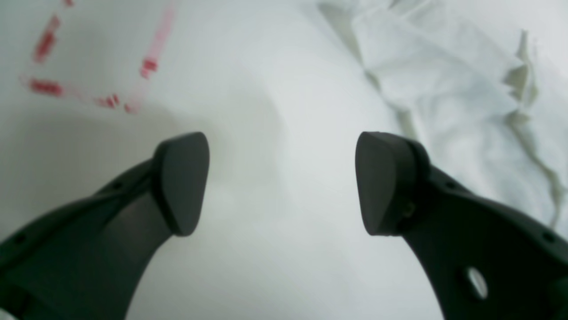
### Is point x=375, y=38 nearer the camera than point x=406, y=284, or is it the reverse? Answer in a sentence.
Point x=406, y=284 is the nearer one.

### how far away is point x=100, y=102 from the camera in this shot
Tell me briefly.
Estimated at 6.5 inches.

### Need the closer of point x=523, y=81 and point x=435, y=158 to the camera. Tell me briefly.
Point x=435, y=158, I think.

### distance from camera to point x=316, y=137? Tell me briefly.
Close to 7.0 inches.

